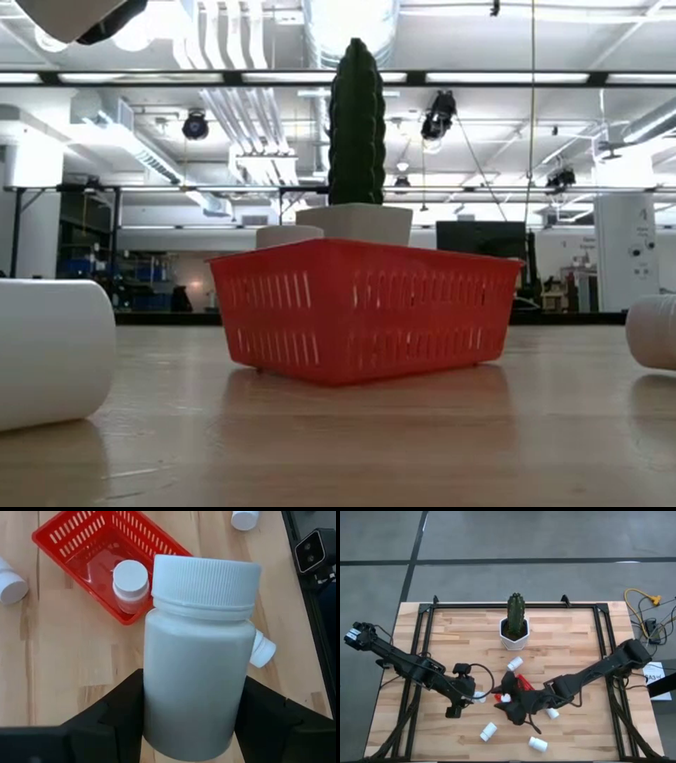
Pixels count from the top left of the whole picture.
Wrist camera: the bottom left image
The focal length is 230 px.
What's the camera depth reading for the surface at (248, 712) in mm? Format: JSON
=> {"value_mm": 81}
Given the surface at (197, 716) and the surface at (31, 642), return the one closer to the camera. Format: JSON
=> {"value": "surface at (197, 716)"}
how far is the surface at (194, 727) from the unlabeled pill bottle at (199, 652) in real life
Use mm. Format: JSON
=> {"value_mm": 28}
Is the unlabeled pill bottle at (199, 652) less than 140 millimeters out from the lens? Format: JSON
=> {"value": true}
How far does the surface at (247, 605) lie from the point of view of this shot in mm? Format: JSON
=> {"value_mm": 70}
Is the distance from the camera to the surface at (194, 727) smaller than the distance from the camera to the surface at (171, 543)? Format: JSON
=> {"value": true}
